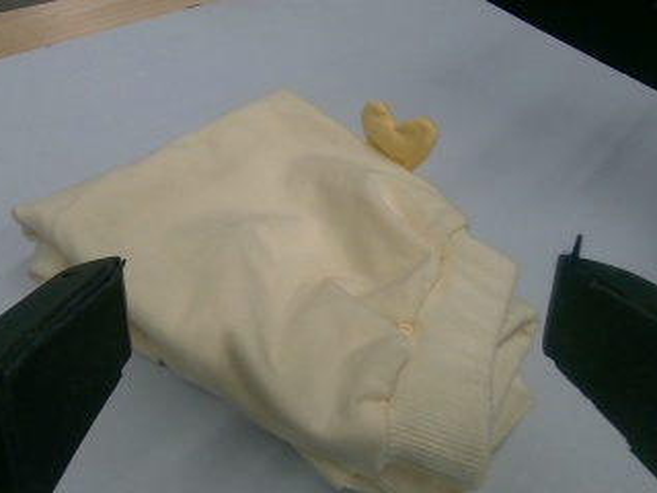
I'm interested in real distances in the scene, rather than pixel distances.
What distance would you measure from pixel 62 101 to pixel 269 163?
14.5cm

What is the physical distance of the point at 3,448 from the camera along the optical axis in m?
0.053

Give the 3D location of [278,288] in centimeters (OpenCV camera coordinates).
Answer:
(-2.0, 1.6, 17.0)

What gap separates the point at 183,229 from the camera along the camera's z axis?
184mm

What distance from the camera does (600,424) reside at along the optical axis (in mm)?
208

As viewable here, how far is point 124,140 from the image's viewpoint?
25.2 cm

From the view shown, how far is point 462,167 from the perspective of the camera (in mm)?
300

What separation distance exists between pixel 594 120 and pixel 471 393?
1.050 feet

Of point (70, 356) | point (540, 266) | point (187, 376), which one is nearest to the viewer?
point (70, 356)

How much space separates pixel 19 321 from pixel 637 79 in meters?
0.547

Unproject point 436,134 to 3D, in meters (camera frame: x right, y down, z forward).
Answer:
(0.050, -0.052, 0.214)

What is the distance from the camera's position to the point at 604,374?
74 mm

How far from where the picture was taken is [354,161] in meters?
0.223

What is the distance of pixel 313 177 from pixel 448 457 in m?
0.140

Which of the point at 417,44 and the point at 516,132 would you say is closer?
the point at 516,132

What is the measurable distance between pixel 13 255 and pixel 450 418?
0.647 ft

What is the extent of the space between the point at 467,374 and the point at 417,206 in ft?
0.258

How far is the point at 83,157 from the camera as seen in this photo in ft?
0.782

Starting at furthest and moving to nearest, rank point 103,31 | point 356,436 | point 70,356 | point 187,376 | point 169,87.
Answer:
point 103,31
point 169,87
point 187,376
point 356,436
point 70,356

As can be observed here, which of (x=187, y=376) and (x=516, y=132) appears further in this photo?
(x=516, y=132)

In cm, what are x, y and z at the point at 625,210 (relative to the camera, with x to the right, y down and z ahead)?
(19.3, -2.3, 30.7)

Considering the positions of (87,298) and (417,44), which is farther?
(417,44)

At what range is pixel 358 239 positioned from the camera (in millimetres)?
195
